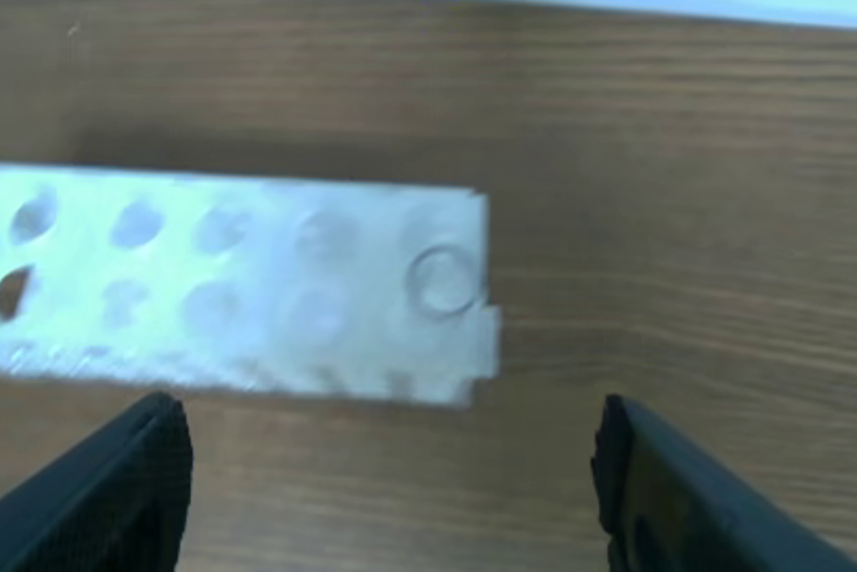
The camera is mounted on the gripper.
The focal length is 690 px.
Question: Along the direction of approach, how far does the rack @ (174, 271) lie ahead of the tips in inches? Tell me briefly.
Answer: Something like 3.6 in.

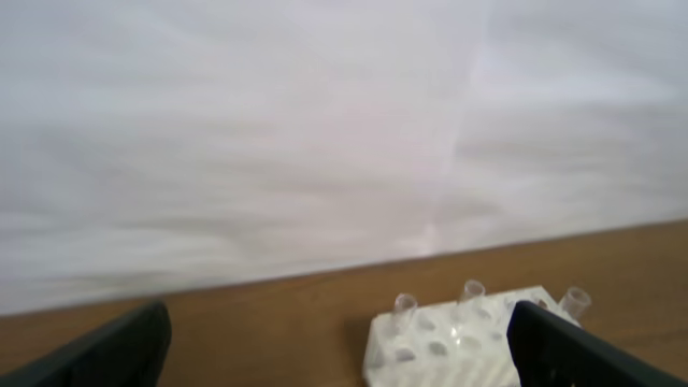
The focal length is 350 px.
Question: Along the direction of approach, how far does the rack @ (462, 339) lie ahead of the tips in inches? Tell me briefly.
Answer: Something like 5.3 in.

